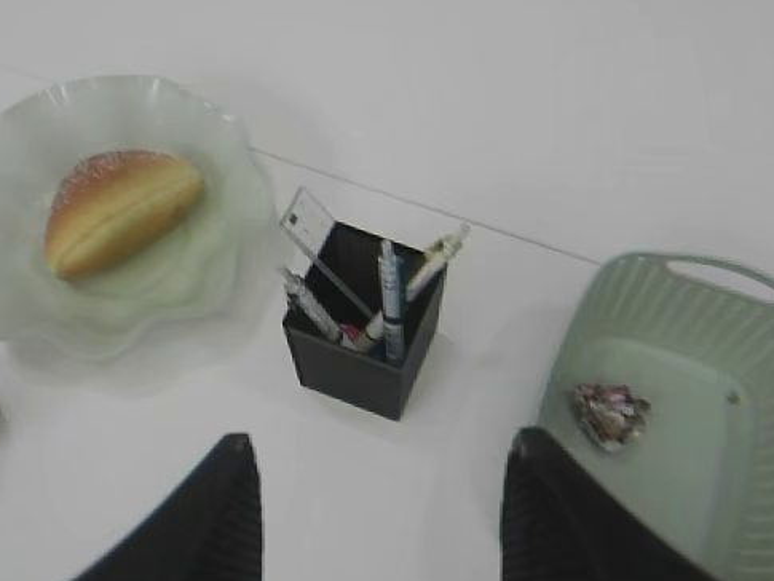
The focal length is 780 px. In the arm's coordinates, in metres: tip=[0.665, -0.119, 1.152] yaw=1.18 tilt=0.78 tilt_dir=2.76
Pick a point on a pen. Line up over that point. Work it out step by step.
Pen: at (388, 259)
Where the gripper would land: (377, 547)
Gap right in the image ≈ 0.007 m
Gap up in the image ≈ 0.140 m
Image right, in the arm's axes = (cos(yaw), sin(yaw)) = (cos(1.18), sin(1.18)) = (0.381, 0.925)
Image up, in the arm's axes = (-sin(yaw), cos(yaw)) = (-0.925, 0.381)
Move = gap right * image right + gap up * image up = 0.007 * (0.381, 0.925) + 0.140 * (-0.925, 0.381) = (-0.127, 0.060) m
Goal = tip + move = (0.665, -0.119) + (-0.127, 0.060) = (0.538, -0.059) m
Length of the move = sqrt((-0.127)^2 + 0.060^2) = 0.140 m
Lined up already (within 0.02 m)? 0.140 >= 0.02, so no
